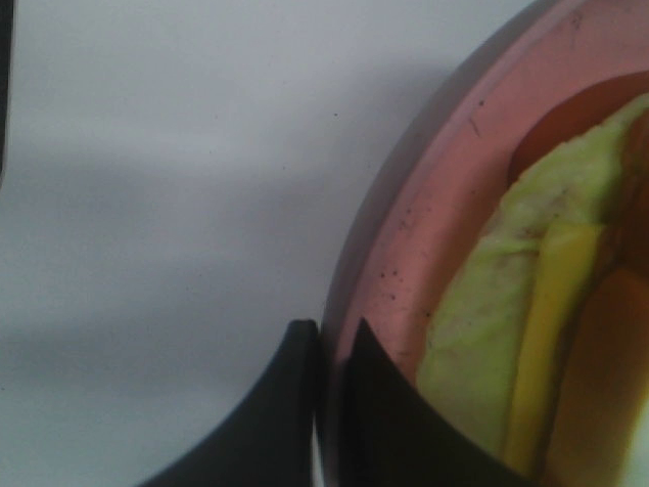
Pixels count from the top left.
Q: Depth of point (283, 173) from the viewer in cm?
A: 23.2
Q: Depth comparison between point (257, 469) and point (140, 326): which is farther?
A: point (140, 326)
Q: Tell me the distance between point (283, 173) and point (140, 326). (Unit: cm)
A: 9.4
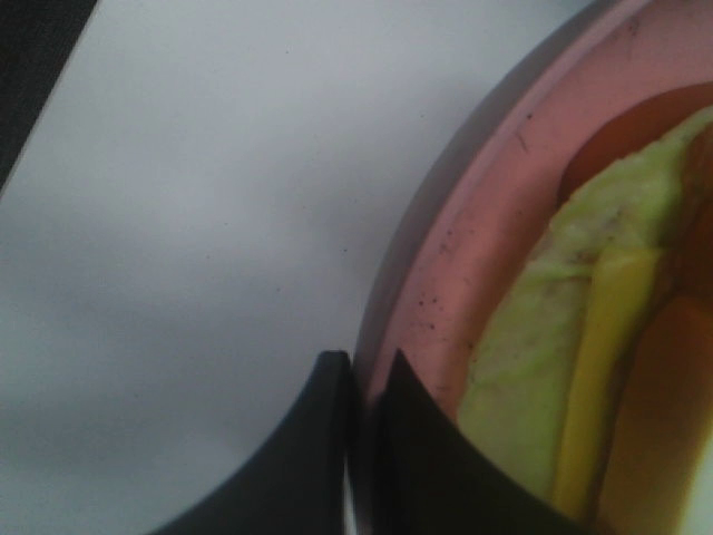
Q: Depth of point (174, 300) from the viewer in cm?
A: 22.2
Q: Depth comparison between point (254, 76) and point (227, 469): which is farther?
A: point (227, 469)
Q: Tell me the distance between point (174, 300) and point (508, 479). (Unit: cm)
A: 17.7
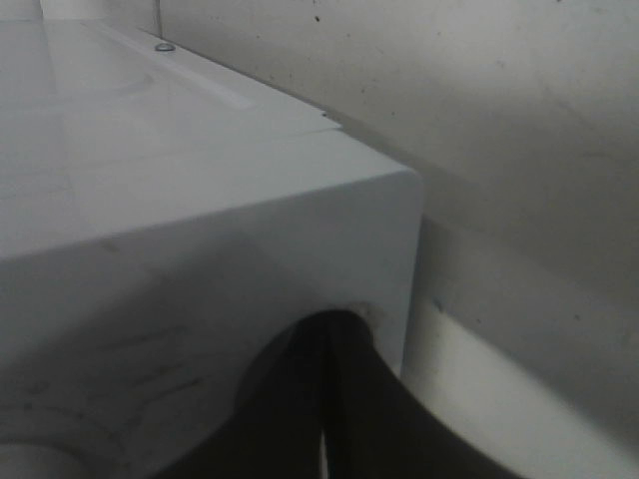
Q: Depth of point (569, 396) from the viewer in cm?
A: 10.9
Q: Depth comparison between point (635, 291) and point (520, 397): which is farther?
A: point (520, 397)
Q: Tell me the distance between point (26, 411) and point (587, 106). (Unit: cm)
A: 10.8
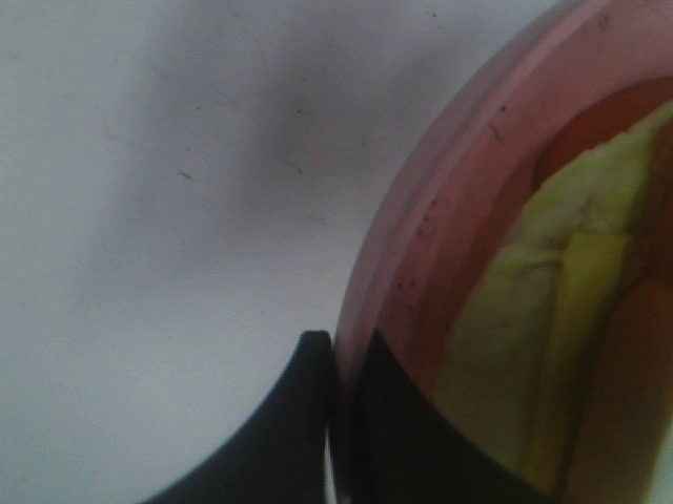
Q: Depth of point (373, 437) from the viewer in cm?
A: 7.6
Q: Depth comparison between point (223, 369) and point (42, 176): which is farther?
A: point (223, 369)
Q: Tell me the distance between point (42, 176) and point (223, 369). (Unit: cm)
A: 10.7
